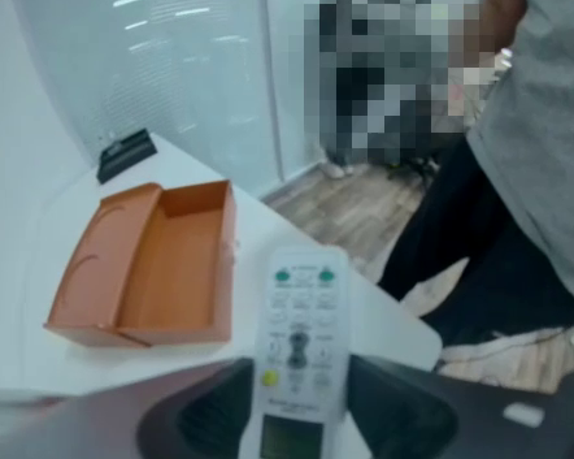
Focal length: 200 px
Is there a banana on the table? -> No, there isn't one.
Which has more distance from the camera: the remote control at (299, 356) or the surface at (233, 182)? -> surface at (233, 182)
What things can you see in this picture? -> A remote control, an open orange-brown box, a small black object, a white table, a glass partition, and part of a person in a grey top and dark trousers.
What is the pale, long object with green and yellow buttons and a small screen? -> A remote control.
